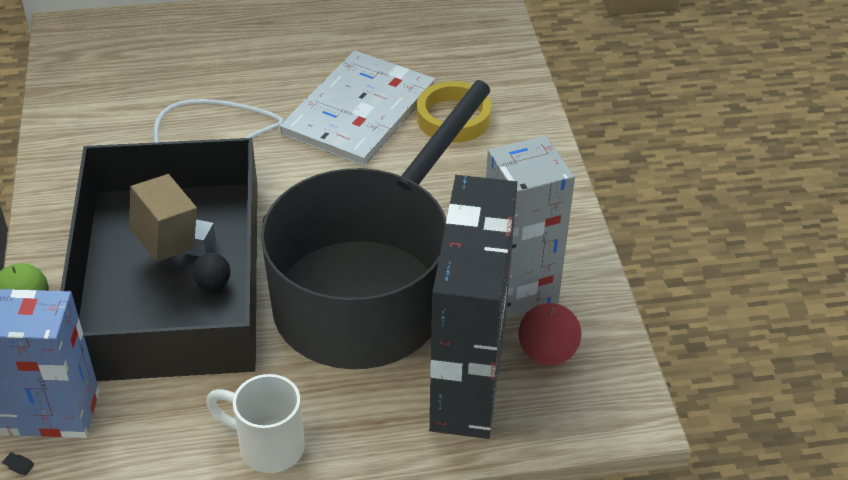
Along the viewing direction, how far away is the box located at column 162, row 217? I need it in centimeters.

135

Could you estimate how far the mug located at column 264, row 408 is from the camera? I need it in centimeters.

126

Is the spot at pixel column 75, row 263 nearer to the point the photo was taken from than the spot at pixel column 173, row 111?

yes

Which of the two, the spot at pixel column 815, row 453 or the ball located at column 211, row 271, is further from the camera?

spot at pixel column 815, row 453

